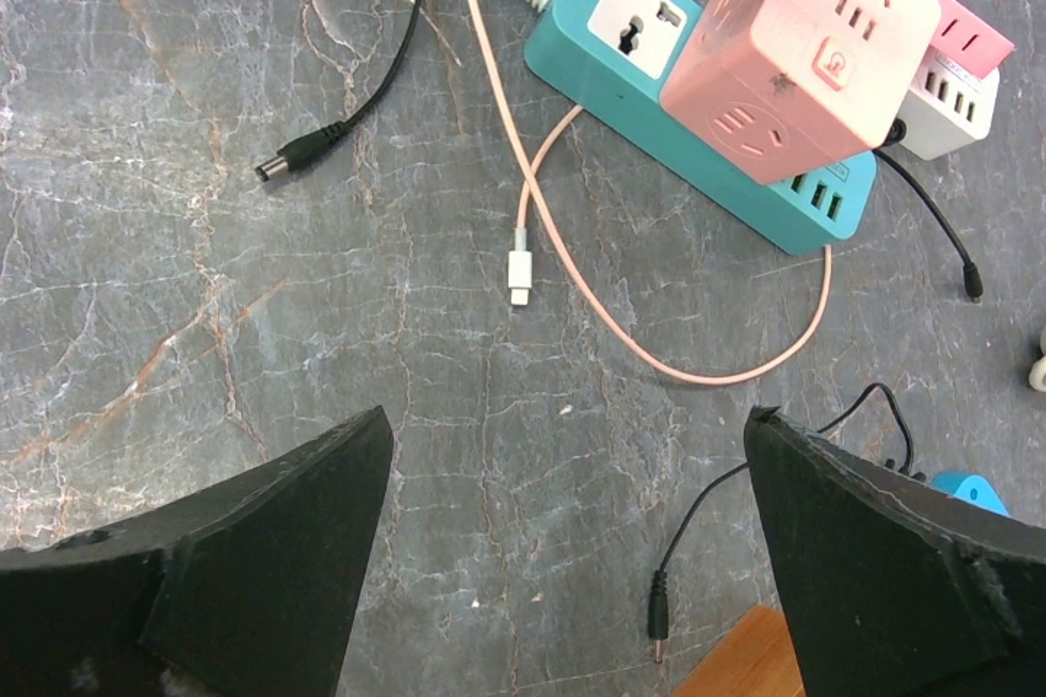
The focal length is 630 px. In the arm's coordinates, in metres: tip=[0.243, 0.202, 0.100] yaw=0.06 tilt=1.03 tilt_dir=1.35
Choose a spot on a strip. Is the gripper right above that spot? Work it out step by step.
Strip: at (716, 160)
Where the gripper would land: (465, 414)
Error right in the picture ≈ 0.094 m
Error up in the picture ≈ 0.102 m
Picture right, in the arm's axes = (cos(yaw), sin(yaw)) = (cos(0.06), sin(0.06)) = (0.998, 0.060)
Picture up, in the arm's axes = (-sin(yaw), cos(yaw)) = (-0.060, 0.998)
Move = error right · picture right + error up · picture up = 0.094 · (0.998, 0.060) + 0.102 · (-0.060, 0.998) = (0.088, 0.107) m
Target = tip + move = (0.243, 0.202) + (0.088, 0.107) = (0.331, 0.309) m
Length of the move = √(0.088² + 0.107²) = 0.139 m
Lined up (within 0.02 m)? 0.139 ≥ 0.02, so no
